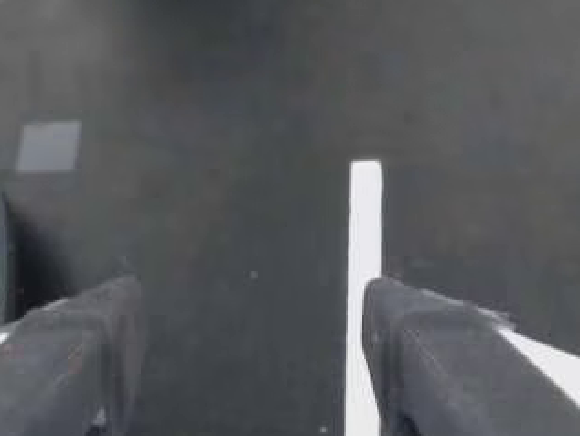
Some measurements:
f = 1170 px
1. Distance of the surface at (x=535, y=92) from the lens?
The surface at (x=535, y=92) sits about 37.1 cm away.
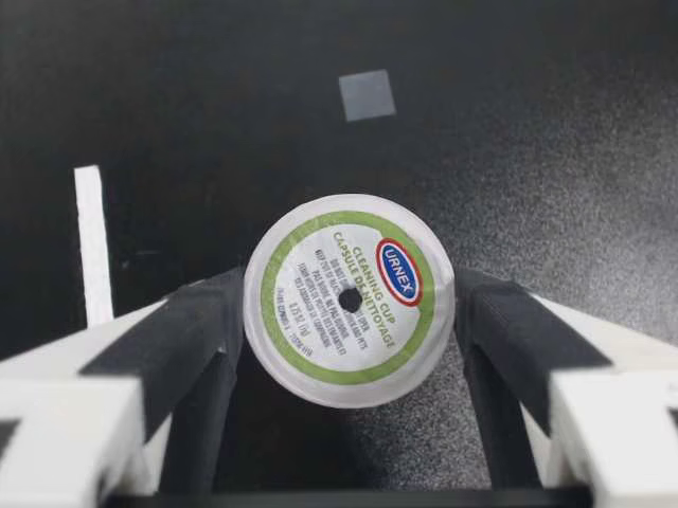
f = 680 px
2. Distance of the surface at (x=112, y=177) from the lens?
The surface at (x=112, y=177) sits about 24.5 cm away.
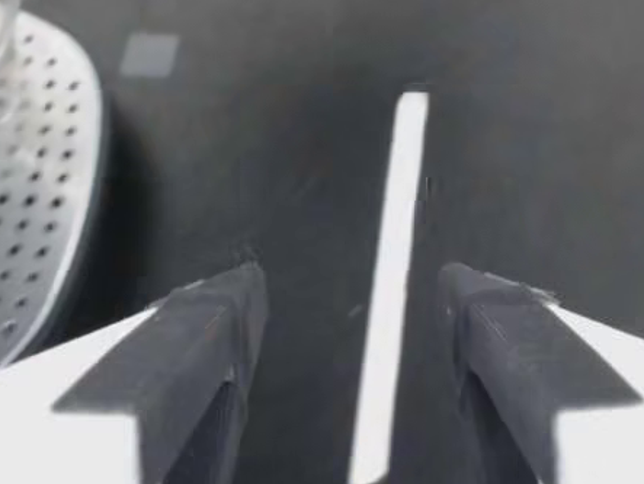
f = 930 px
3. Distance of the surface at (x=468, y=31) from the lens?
The surface at (x=468, y=31) sits about 36.3 cm away.
